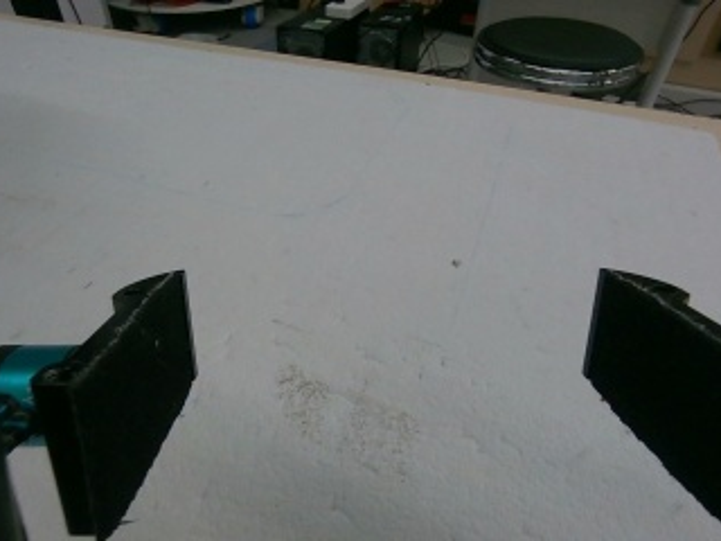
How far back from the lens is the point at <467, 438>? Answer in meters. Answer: 0.157 meters
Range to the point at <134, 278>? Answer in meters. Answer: 0.207 meters
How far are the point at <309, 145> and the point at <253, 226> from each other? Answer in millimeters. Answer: 87 millimeters
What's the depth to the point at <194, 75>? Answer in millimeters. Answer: 385 millimeters
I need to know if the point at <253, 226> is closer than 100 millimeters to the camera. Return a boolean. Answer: false
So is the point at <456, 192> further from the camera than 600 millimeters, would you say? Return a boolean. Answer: false
